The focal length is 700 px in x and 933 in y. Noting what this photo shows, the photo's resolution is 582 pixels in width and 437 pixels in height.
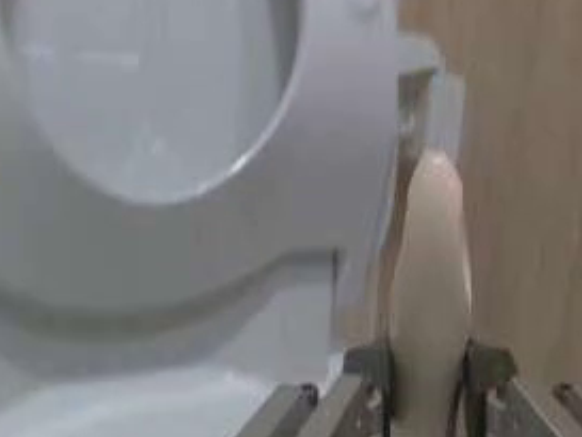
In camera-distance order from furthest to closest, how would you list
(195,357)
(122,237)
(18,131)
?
(195,357)
(122,237)
(18,131)

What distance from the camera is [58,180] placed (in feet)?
1.44

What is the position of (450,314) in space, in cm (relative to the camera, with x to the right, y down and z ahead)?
(4.1, 1.8, 17.4)

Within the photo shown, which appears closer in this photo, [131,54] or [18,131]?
[18,131]

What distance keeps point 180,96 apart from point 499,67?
0.47 metres

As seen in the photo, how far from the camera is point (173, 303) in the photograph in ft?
1.62

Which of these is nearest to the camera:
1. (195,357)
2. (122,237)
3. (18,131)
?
(18,131)

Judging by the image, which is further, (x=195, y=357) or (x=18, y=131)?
(x=195, y=357)

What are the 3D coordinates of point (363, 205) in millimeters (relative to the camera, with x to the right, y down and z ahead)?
(57, -8, 534)

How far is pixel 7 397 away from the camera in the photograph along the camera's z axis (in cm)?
47.9

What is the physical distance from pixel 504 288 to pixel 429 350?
2.323 feet

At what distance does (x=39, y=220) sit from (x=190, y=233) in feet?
0.30

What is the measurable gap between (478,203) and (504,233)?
6.0 cm

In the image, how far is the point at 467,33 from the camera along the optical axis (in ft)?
2.95

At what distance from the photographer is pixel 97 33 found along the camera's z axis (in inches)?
20.28

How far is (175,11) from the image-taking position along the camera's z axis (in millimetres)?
539

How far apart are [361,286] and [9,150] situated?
261 mm

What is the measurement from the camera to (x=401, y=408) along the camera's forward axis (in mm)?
182

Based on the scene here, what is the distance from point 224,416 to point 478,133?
512mm

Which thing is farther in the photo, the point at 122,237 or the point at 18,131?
the point at 122,237

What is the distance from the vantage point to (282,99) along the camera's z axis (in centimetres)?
49.6

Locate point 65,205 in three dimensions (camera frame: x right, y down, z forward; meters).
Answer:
(-0.134, -0.007, 0.446)

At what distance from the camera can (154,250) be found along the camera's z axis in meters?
0.48
